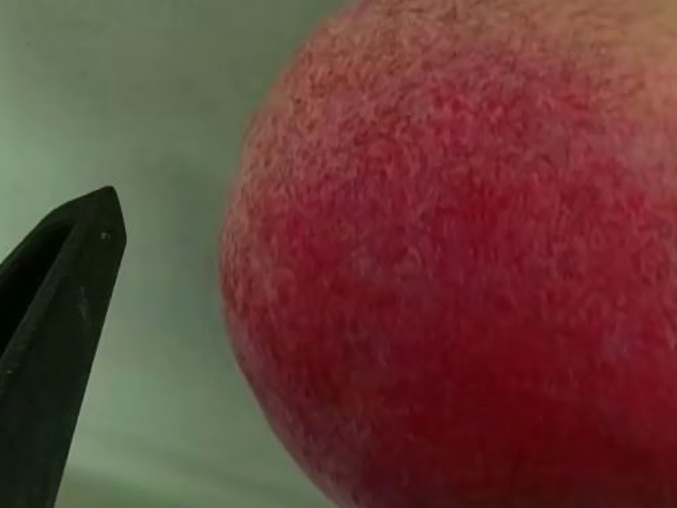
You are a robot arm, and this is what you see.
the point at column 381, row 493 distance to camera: 82 millimeters
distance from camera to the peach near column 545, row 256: 70 millimeters
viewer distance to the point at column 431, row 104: 77 millimeters
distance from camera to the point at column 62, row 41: 136 millimeters
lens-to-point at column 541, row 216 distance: 71 millimeters
